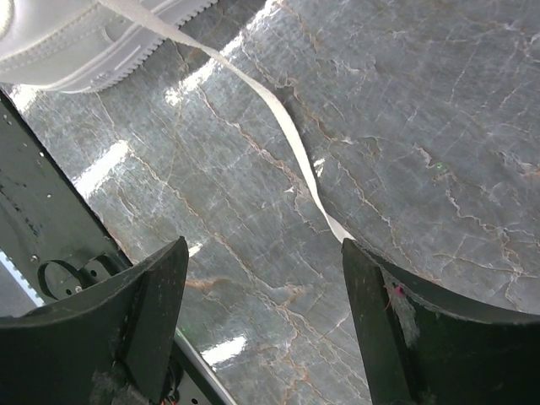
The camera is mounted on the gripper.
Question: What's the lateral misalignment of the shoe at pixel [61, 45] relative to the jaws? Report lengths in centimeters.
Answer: With respect to the gripper tips, the lateral displacement of the shoe at pixel [61, 45] is 9.3 centimeters to the left.

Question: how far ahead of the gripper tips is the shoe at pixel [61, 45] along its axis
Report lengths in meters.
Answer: To be level with the shoe at pixel [61, 45], the gripper must still advance 0.073 meters.

